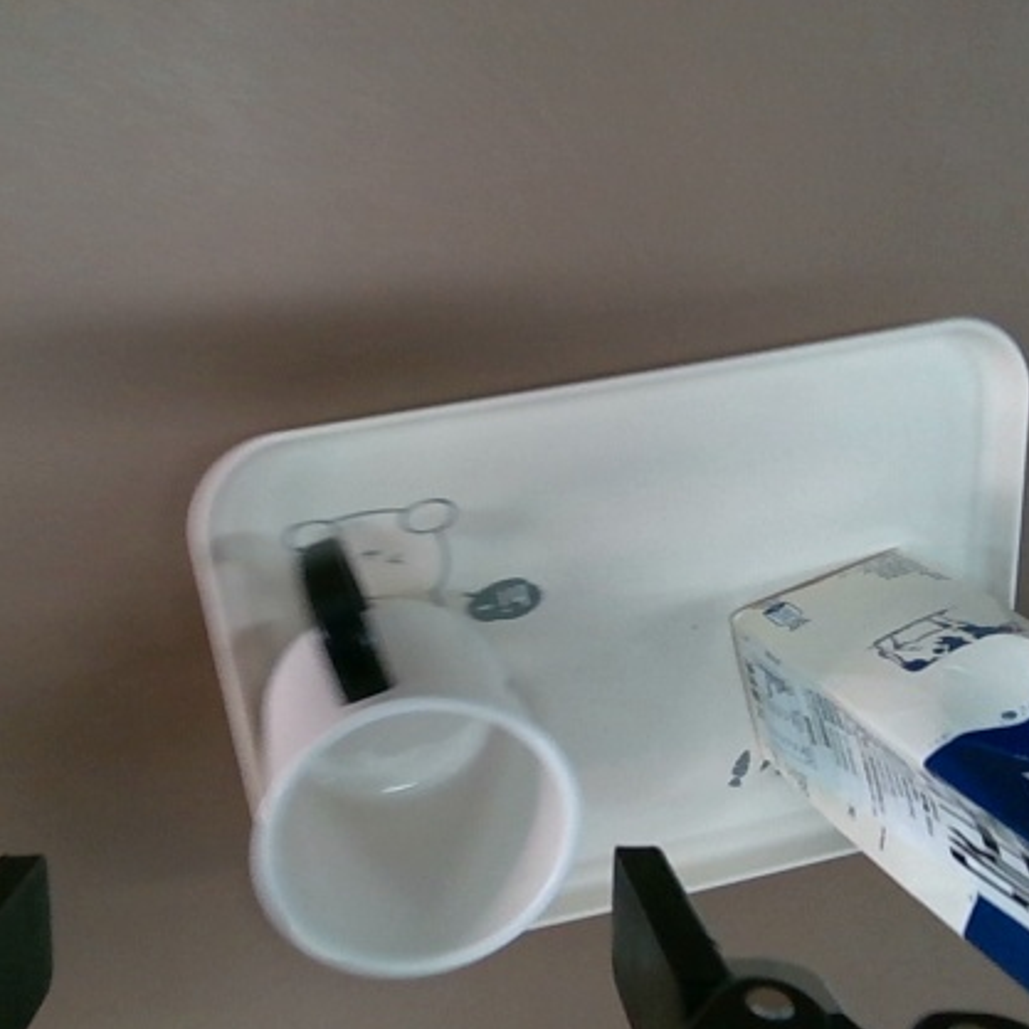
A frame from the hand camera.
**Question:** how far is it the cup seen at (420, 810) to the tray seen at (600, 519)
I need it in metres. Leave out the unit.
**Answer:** 0.131

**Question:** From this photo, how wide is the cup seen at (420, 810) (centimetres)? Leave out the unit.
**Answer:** 9.0

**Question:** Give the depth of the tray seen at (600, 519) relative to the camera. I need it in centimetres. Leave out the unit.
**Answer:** 34.7

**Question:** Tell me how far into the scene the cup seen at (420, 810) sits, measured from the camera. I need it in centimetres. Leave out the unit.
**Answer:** 36.7

